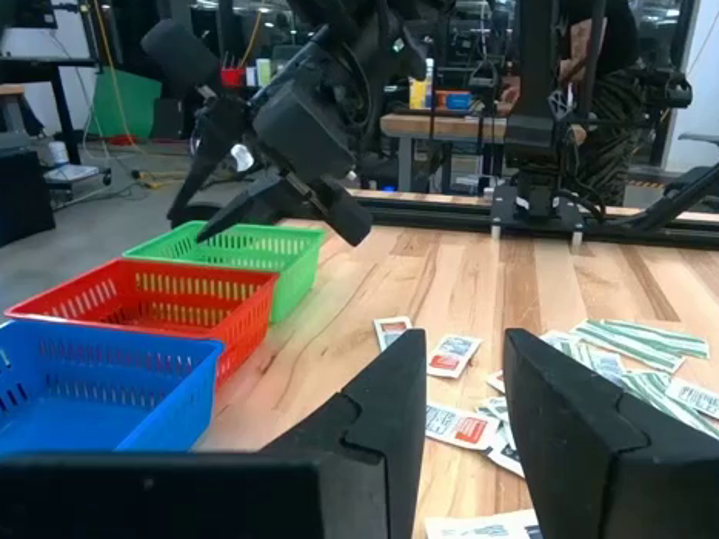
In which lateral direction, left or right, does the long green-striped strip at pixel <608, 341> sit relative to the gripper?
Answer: Right
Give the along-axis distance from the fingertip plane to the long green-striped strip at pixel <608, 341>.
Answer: 28.7 cm
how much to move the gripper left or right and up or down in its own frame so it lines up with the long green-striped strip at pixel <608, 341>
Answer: Right 15.0 cm, down 15.1 cm
